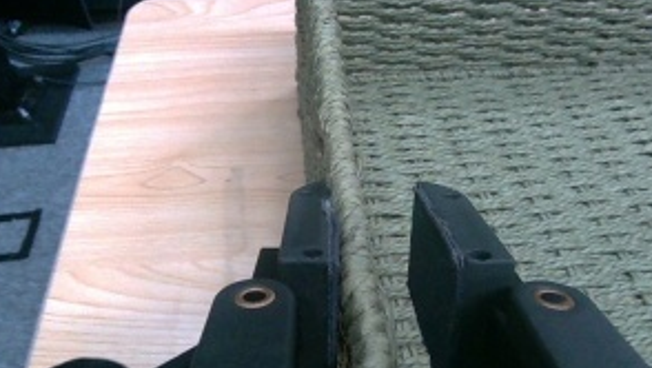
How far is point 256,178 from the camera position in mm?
252

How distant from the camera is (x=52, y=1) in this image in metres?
1.28

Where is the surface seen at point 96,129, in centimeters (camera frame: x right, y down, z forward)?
(-13.1, -3.1, 27.6)

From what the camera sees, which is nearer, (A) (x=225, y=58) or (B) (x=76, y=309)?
(B) (x=76, y=309)

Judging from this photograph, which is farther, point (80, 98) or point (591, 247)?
point (80, 98)

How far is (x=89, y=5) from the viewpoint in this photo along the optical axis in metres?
1.32

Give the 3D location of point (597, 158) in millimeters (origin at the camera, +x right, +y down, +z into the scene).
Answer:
(142, -13, 251)

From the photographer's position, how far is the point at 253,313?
68 millimetres

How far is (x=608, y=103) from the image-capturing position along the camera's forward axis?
28.1 centimetres

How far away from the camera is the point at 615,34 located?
0.963 feet

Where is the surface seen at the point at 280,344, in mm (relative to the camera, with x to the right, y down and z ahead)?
(-6, 21, 62)

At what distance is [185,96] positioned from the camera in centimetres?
29.7

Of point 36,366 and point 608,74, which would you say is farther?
point 608,74

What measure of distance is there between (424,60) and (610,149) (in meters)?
0.11

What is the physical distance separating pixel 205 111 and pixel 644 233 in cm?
23.8

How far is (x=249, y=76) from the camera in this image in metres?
0.31

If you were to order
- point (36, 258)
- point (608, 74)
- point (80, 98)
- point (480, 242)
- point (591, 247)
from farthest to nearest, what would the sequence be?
point (80, 98)
point (36, 258)
point (608, 74)
point (591, 247)
point (480, 242)

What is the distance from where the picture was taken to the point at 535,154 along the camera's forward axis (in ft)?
0.82

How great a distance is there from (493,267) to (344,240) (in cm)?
2.8

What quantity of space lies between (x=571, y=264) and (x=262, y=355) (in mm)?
186

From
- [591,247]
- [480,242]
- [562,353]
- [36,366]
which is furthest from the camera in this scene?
[591,247]

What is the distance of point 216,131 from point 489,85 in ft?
0.53

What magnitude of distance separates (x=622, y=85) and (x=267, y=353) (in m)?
0.31
